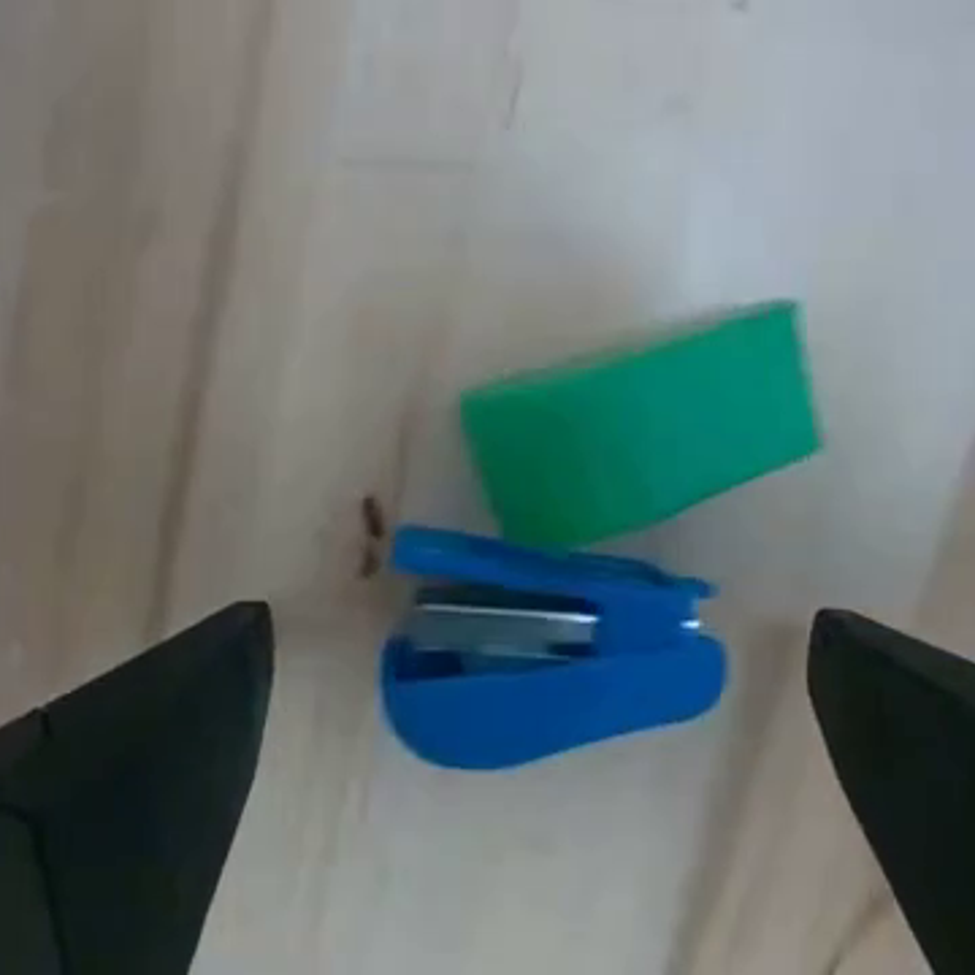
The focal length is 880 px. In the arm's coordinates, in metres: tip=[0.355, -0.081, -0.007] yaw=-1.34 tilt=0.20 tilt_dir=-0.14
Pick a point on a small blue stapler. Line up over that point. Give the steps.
Small blue stapler: pixel (548, 664)
Spot straight below the gripper: (548, 642)
Gap right in the picture ≈ -0.003 m
Gap up in the picture ≈ 0.002 m
Picture right, in the arm's axes = (cos(yaw), sin(yaw)) = (cos(-1.34), sin(-1.34)) = (0.229, -0.973)
Picture up, in the arm's axes = (-sin(yaw), cos(yaw)) = (0.973, 0.229)
Move = gap right · picture right + gap up · picture up = -0.003 · (0.229, -0.973) + 0.002 · (0.973, 0.229) = (0.001, 0.003) m
Goal = tip + move = (0.355, -0.081) + (0.001, 0.003) = (0.356, -0.078) m
Length of the move = √(0.001² + 0.003²) = 0.003 m
Lined up before moving (within 0.02 m)? 0.003 < 0.02, so yes
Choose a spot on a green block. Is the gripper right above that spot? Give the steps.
Green block: pixel (640, 429)
Spot straight below the gripper: (548, 642)
Gap right in the picture ≈ 0.007 m
Gap up in the picture ≈ 0.028 m
Picture right, in the arm's axes = (cos(yaw), sin(yaw)) = (cos(-1.34), sin(-1.34)) = (0.229, -0.973)
Picture up, in the arm's axes = (-sin(yaw), cos(yaw)) = (0.973, 0.229)
Move = gap right · picture right + gap up · picture up = 0.007 · (0.229, -0.973) + 0.028 · (0.973, 0.229) = (0.029, 0.000) m
Goal = tip + move = (0.355, -0.081) + (0.029, 0.000) = (0.384, -0.081) m
Length of the move = √(0.029² + 0.000²) = 0.029 m
Lined up (within 0.02 m)? 0.029 ≥ 0.02, so no
